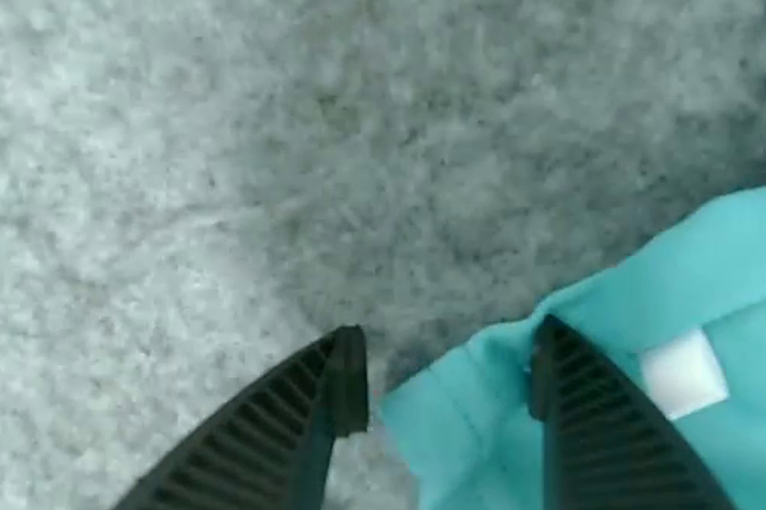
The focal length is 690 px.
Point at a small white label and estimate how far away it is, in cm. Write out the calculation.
Pixel: (681, 369)
Endpoints: (668, 343), (697, 410)
Size in the image = √((697 − 668)² + (410 − 343)²) = 73 px
True size ≈ 1.2 cm
Depth = focal length × true size / size in the image = 690 × 1.2 / 73 = 11.3 cm
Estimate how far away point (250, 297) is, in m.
0.119
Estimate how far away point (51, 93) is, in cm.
10.9
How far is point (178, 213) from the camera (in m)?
0.115
